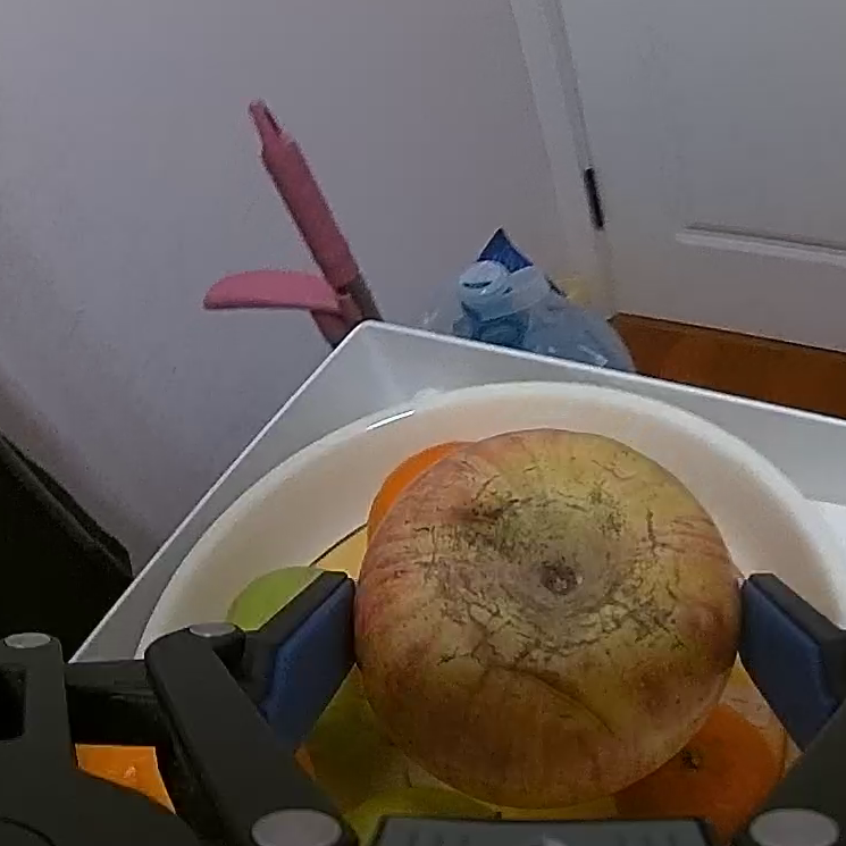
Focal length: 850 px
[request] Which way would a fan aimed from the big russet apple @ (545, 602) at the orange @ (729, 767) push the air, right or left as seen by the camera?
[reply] Right.
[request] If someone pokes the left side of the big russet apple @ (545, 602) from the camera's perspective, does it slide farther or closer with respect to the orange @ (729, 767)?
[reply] Closer.
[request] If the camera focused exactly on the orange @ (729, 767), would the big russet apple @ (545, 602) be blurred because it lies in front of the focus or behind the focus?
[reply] In front of the focus.
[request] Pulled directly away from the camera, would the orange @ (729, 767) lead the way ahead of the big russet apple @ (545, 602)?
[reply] Yes.
